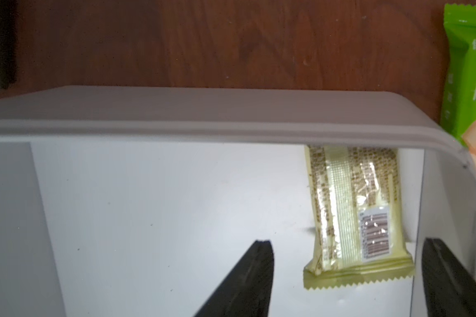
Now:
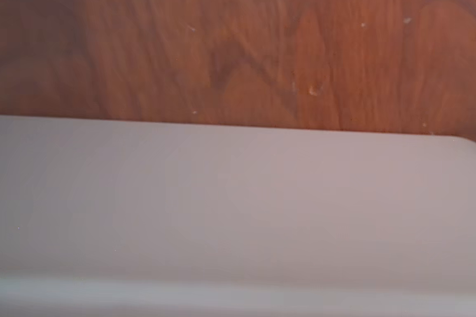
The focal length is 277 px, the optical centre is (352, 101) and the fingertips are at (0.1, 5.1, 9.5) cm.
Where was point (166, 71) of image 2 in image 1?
[210, 49]
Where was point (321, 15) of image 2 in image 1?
[311, 13]
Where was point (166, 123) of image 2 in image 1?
[206, 87]
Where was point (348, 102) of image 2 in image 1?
[328, 70]
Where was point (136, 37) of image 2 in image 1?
[193, 26]
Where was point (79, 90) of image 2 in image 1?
[151, 62]
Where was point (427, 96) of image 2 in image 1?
[379, 66]
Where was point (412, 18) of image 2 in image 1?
[367, 16]
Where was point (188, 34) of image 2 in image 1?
[227, 25]
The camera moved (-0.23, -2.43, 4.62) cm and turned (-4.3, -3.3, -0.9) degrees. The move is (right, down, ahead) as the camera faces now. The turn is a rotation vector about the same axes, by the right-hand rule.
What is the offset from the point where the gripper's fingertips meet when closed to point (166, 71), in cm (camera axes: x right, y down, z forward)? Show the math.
Same point in image 1: (210, 49)
Lens distortion: small
With the camera's turn undone = (210, 49) rotated by (4.3, 3.3, 0.9) degrees = (228, 27)
Parallax in x = 228 - 166 = 62 px
Pixels from centre = 228 - 352 = -124 px
Depth = (focal length * move right - pixels from centre * move ahead) / parallax = (277 * (-0.23) - (-124) * 4.62) / 62 = (-63.71 - (-572.88)) / 62 = 509.17 / 62 = 8.2 cm
Right of the camera = (x - centre x) * depth / focal length = (166 - 352) * 8.2 / 277 = -5.5 cm
Down from the camera = (y - centre y) * depth / focal length = (71 - 101) * 8.2 / 277 = -0.9 cm
Offset = (right, down, depth) - fingertips = (-5.5, -0.9, 8.2) - (0.1, 5.1, 9.5) = (-5.6, -6.0, -1.3) cm
Would closing now pinch that exact spot? no
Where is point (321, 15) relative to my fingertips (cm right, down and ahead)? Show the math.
Same point in image 1: (311, 13)
Lens distortion: small, but non-square pixels can throw off triangulation
Estimated depth: about 7.8 cm
Right of the camera = (x - centre x) * depth / focal length = (321 - 352) * 7.8 / 277 = -0.9 cm
Down from the camera = (y - centre y) * depth / focal length = (15 - 101) * 7.8 / 277 = -2.4 cm
Offset = (right, down, depth) - fingertips = (-0.9, -2.4, 7.8) - (0.1, 5.1, 9.5) = (-1.0, -7.5, -1.7) cm
Would closing now pinch that exact spot? no
